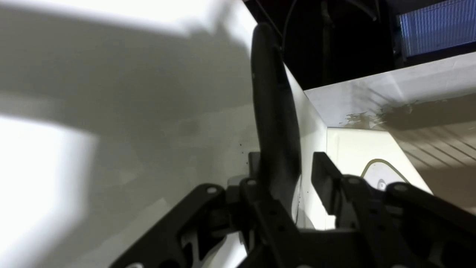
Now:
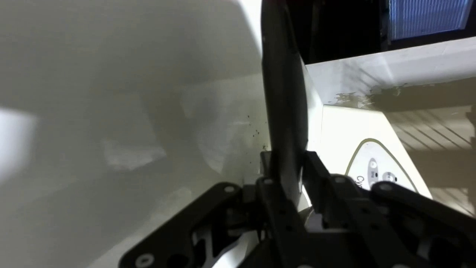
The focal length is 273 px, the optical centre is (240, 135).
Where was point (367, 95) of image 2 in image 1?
[378, 114]
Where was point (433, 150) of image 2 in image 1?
[453, 167]
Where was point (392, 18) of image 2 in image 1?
[405, 35]
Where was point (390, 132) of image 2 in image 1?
[398, 152]
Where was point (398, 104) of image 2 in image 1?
[411, 121]
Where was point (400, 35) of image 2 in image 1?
[415, 51]
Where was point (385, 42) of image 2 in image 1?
[400, 60]
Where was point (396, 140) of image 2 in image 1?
[405, 159]
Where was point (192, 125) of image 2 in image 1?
[182, 157]
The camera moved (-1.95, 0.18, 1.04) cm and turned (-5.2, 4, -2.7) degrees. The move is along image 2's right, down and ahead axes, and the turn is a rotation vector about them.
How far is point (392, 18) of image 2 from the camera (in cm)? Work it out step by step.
Match in image 1: (405, 35)
Lens distortion: small
With the camera's turn undone = (405, 35) rotated by (5.2, -4, 2.7) degrees = (390, 18)
Shift in x = 390 - 392 = -2 px, too small to triangulate
Depth ≈ 359.5 cm
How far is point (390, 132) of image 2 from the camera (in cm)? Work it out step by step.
Match in image 1: (398, 152)
Lens distortion: small
With the camera's turn undone = (398, 152) rotated by (5.2, -4, 2.7) degrees = (373, 134)
Shift in x = 373 - 390 = -17 px
Pixels from centre = 373 - 240 = 133 px
Depth = (focal length * move right - pixels from centre * move ahead) / shift = (273 * (-1.95) - 133 * 1.04) / (-17) = (-532.35 - 138.32) / (-17) = -670.67 / (-17) = 39.5 cm
